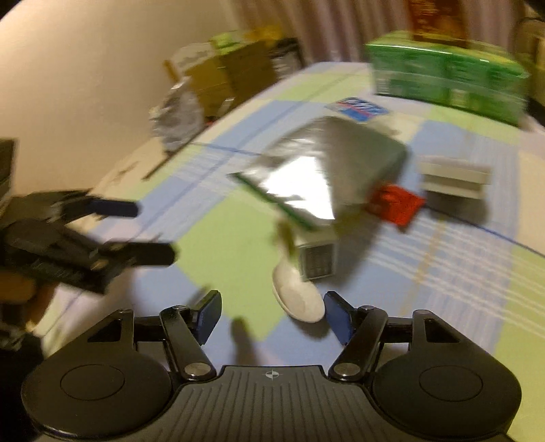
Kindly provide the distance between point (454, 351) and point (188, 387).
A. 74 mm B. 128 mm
A. 74 mm
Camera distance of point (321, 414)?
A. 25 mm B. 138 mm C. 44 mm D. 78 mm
C. 44 mm
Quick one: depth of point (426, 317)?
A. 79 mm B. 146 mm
A. 79 mm
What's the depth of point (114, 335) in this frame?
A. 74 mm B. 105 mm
A. 74 mm
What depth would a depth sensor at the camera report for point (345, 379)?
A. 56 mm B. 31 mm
A. 56 mm
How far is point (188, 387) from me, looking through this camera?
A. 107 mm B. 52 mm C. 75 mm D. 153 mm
B. 52 mm
